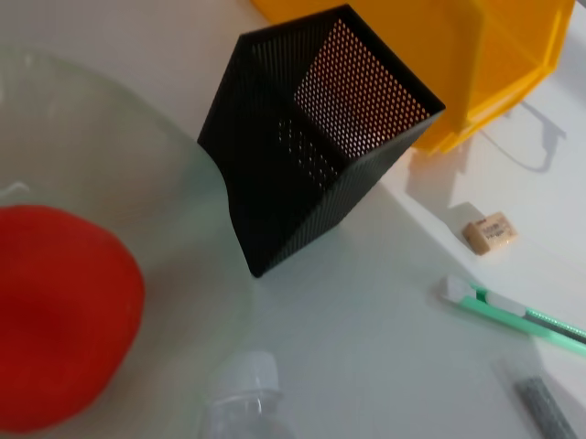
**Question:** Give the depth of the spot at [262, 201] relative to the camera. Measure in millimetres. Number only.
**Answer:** 263

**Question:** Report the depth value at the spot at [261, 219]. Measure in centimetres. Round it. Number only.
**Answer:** 27

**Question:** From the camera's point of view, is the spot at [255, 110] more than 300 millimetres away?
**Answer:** no

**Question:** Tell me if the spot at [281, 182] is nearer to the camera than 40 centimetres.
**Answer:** yes

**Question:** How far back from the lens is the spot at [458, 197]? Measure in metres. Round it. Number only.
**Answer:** 0.39

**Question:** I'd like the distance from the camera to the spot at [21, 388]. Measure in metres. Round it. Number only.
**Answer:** 0.19

